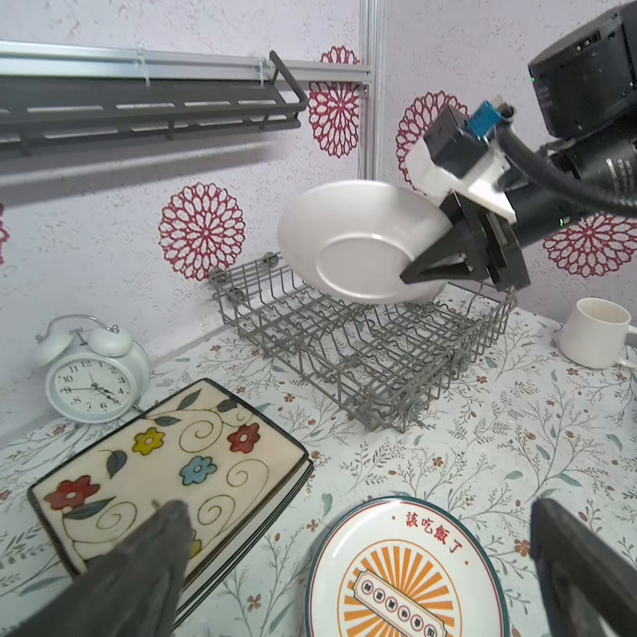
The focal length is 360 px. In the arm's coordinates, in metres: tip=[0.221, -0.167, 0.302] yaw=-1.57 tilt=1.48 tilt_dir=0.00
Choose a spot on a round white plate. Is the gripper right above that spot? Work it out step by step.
Round white plate: pixel (353, 241)
Spot straight below the gripper: below the image
Error right in the image: about -0.005 m
Error up in the image: about 0.251 m
Image right, in the arm's axes = (cos(yaw), sin(yaw)) = (cos(-1.57), sin(-1.57)) = (0.001, -1.000)
Image up, in the arm's axes = (-sin(yaw), cos(yaw)) = (1.000, 0.001)
Move = error right * image right + error up * image up = -0.005 * (0.001, -1.000) + 0.251 * (1.000, 0.001) = (0.251, 0.005) m
New position = tip + move = (0.221, -0.167) + (0.251, 0.005) = (0.472, -0.162) m
Distance to move = sqrt(0.251^2 + 0.005^2) = 0.251 m
Lined up (within 0.02 m)? 0.251 >= 0.02, so no
